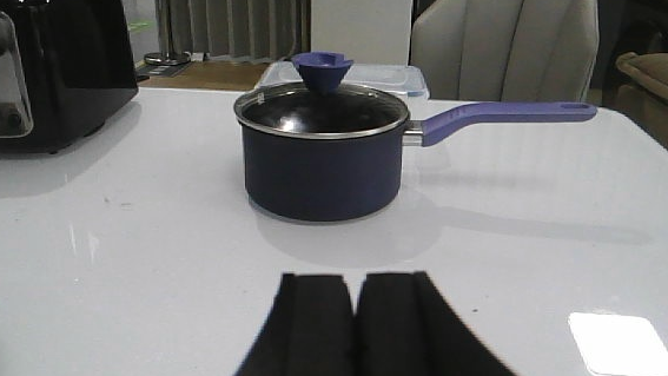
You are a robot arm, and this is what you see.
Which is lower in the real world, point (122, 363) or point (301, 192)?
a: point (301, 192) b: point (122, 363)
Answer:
b
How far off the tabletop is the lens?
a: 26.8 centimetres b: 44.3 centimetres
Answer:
a
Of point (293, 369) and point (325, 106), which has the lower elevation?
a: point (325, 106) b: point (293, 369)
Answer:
a
